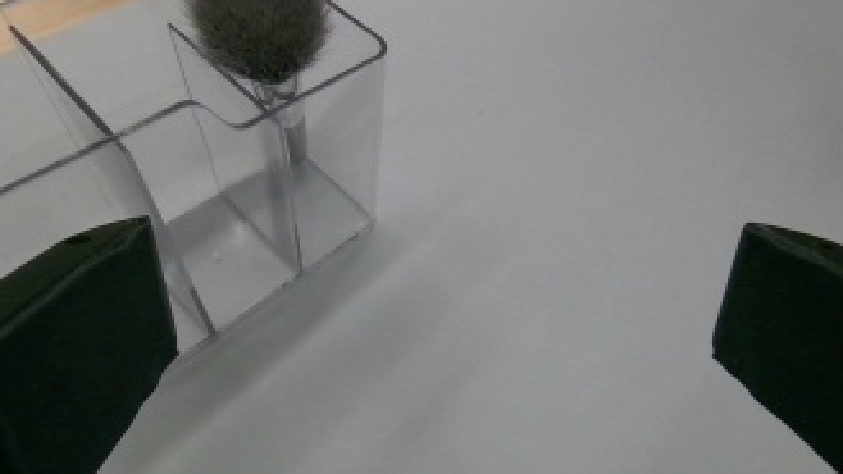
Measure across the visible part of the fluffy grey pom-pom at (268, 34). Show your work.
True size: about 2.4 cm
Edges: (201, 34), (326, 34)
Size in pixels = 326 - 201 = 125 px
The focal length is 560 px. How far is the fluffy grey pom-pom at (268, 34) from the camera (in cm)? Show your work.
Distance from the camera = focal length * true size / size in pixels = 560 * 2.4 / 125 = 10.8 cm
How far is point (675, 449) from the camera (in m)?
0.198
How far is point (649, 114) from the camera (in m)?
0.293
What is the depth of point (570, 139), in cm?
27.8
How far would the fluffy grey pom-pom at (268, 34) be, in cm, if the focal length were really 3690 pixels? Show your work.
Distance from the camera = focal length * true size / size in pixels = 3690 * 2.4 / 125 = 70.8 cm
